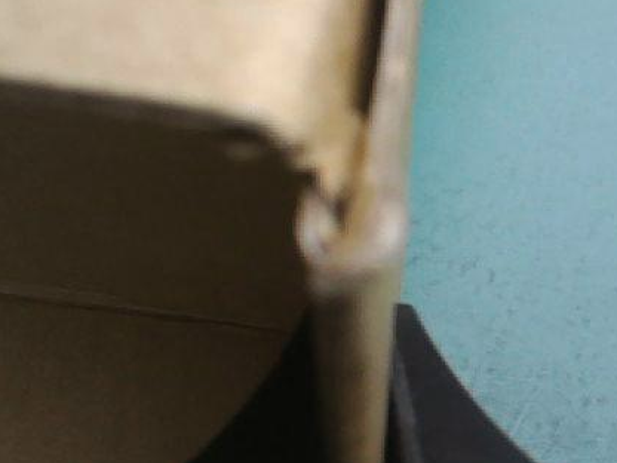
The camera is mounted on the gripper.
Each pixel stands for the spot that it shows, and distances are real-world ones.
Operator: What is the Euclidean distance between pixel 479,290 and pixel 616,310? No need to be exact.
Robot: 53 mm
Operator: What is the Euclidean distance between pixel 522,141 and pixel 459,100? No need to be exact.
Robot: 37 mm
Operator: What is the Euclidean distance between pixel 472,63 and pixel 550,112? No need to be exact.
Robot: 47 mm
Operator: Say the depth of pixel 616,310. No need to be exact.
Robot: 286 mm
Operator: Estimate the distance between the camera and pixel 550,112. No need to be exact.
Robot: 335 mm
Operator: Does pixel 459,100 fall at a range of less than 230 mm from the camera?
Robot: nope
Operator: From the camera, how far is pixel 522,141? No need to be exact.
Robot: 328 mm
